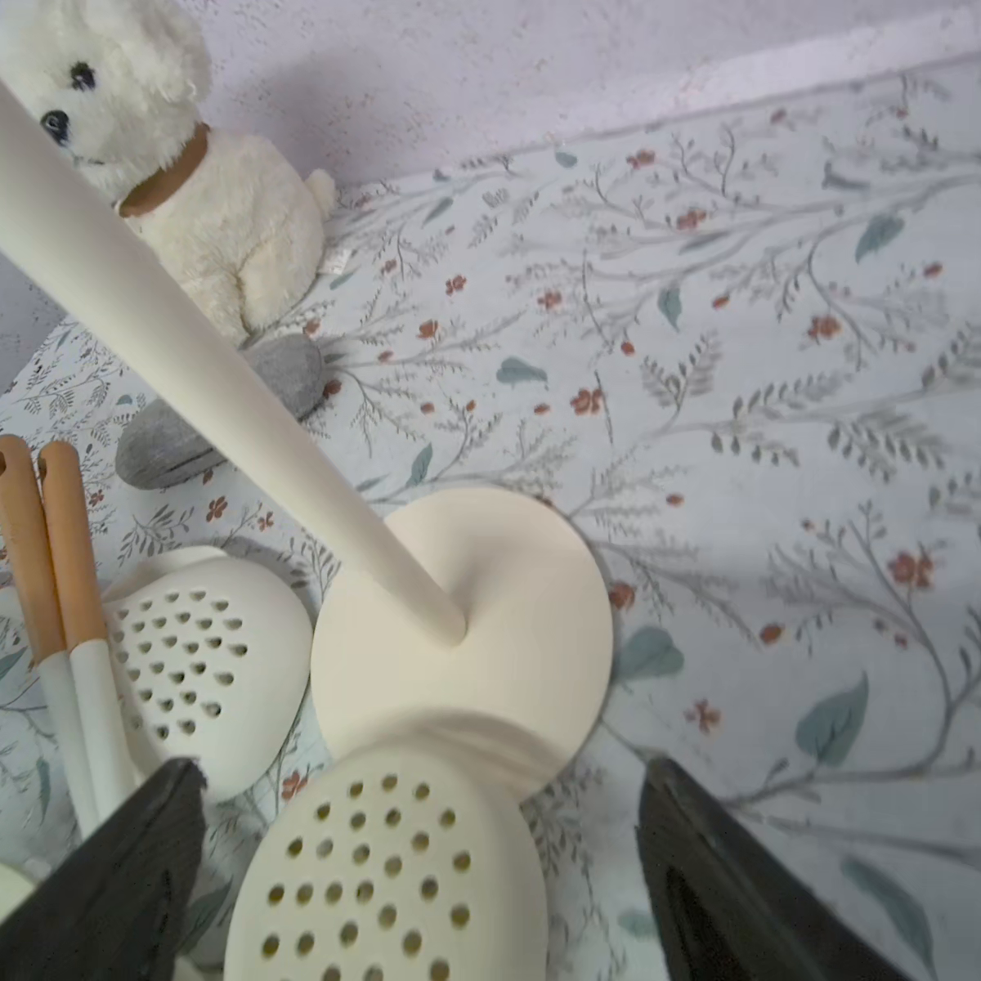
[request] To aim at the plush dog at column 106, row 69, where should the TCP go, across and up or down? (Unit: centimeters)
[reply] 18.4 centimetres left, 14.5 centimetres up.
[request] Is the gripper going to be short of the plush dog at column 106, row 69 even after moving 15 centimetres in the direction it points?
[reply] Yes.
